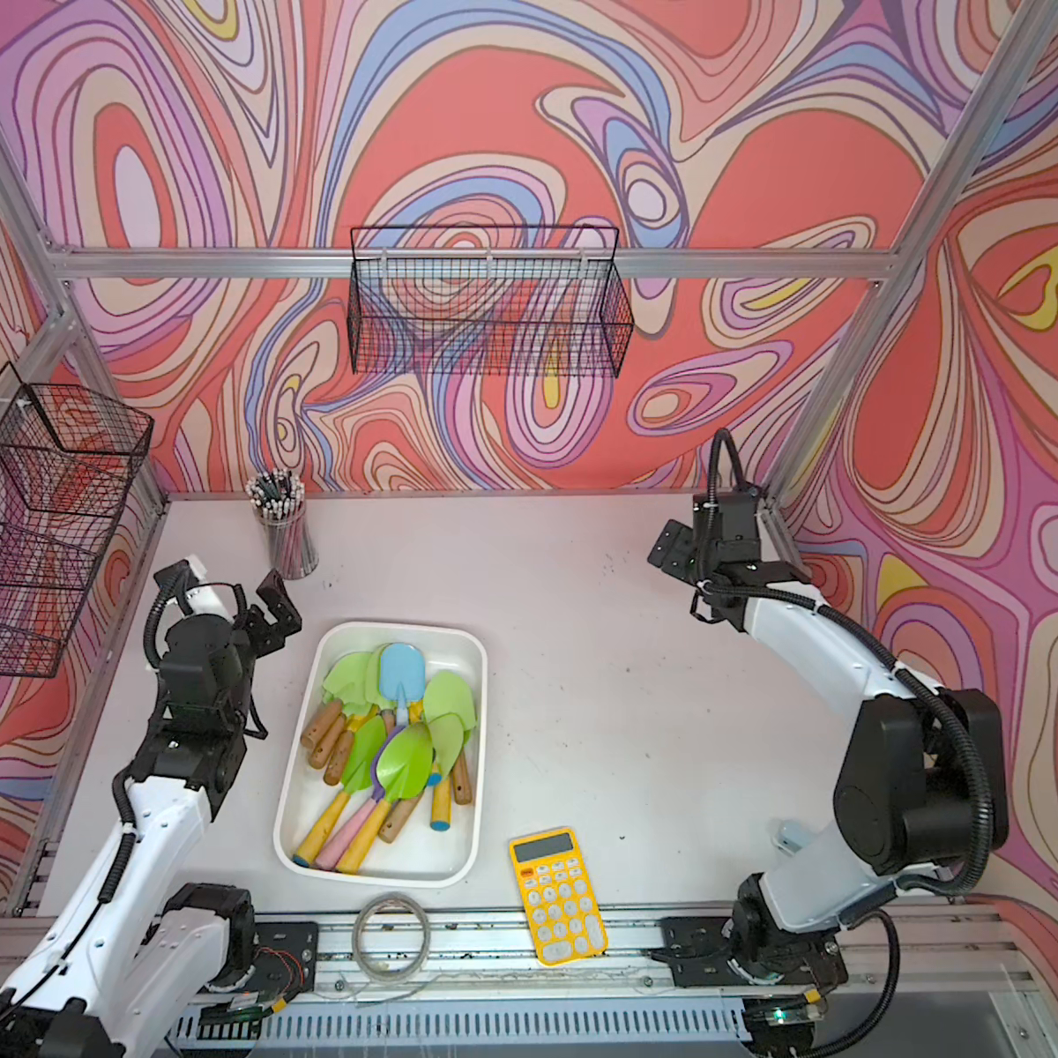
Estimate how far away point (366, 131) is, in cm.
80.9
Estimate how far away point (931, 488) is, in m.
0.867
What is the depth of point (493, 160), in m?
0.840
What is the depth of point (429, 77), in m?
0.768
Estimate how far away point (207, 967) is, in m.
0.613
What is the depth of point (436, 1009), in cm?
72.1
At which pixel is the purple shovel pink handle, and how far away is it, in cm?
(331, 854), 80.0 cm
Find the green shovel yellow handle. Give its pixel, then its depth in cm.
(403, 767), 85.0 cm
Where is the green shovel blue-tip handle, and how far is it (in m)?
(447, 740), 0.900 m
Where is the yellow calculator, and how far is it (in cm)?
(564, 920), 76.9 cm
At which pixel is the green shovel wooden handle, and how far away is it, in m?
(353, 685), 0.947 m
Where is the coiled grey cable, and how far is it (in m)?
(361, 912), 0.765 m
